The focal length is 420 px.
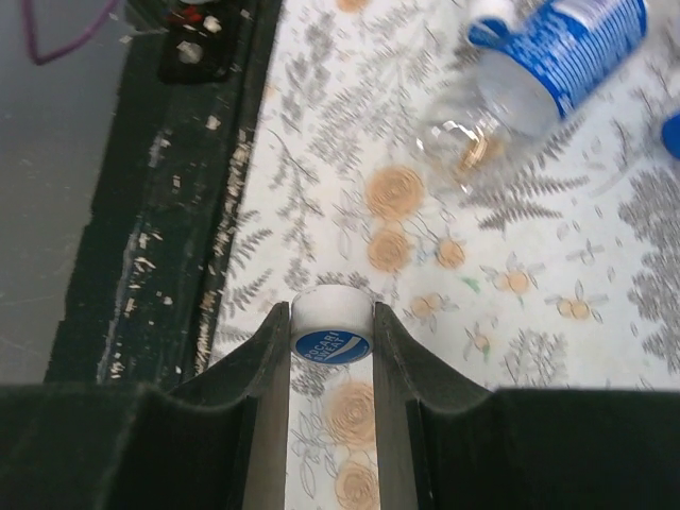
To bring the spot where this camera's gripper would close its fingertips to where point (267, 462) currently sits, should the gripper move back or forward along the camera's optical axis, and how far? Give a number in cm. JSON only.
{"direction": "back", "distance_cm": 7.3}

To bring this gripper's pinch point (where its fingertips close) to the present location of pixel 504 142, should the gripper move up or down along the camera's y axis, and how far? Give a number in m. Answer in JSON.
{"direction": "up", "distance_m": 0.086}

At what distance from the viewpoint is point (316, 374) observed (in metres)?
0.270

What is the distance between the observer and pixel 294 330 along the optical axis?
128mm

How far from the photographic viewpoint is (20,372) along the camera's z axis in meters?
0.333

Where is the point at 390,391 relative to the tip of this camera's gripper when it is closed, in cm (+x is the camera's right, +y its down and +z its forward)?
(1.2, 0.8, -6.5)

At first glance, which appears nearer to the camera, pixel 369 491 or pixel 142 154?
pixel 369 491

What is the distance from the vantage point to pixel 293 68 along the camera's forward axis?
0.333 meters

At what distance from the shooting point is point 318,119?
0.316m

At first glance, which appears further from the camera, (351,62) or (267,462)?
(351,62)

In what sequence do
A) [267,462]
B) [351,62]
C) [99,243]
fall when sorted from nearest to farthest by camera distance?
[267,462]
[351,62]
[99,243]

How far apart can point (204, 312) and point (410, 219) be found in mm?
167

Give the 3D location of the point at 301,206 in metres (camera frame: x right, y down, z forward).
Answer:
(-0.028, -0.038, 0.302)

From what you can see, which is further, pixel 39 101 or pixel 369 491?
pixel 39 101

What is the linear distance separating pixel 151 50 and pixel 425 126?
0.908 ft

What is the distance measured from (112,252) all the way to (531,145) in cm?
31.7

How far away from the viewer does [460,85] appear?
0.834 ft

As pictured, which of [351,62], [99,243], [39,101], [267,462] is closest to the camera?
[267,462]

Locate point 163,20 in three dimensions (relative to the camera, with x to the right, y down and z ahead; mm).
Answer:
(-166, -223, 386)

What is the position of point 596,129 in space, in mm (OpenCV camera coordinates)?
(162, -82, 261)

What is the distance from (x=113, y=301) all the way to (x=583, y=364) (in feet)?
1.080

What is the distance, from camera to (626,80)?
0.863 ft

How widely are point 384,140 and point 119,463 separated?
287 millimetres

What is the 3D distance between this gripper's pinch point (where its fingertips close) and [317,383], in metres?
0.134

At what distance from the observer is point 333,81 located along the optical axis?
1.050 feet

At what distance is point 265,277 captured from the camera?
0.296m

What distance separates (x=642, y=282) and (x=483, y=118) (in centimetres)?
12.9
